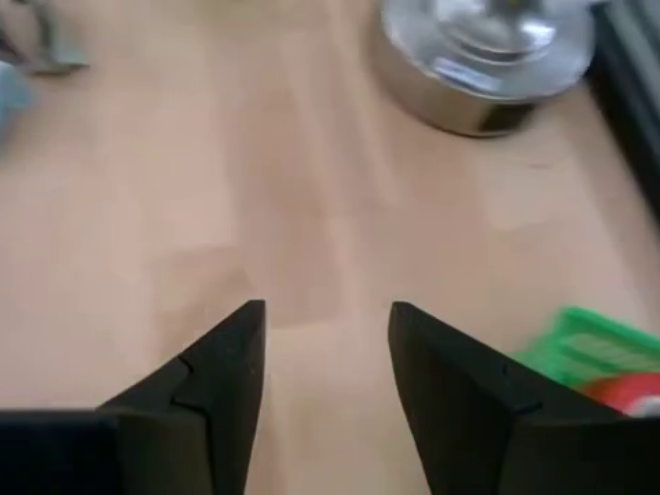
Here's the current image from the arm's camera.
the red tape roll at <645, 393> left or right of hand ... right
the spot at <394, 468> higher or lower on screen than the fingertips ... lower
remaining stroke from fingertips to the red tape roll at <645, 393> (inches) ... 1.8
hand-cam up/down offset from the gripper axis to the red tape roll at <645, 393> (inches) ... down 2.3
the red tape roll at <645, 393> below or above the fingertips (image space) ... below
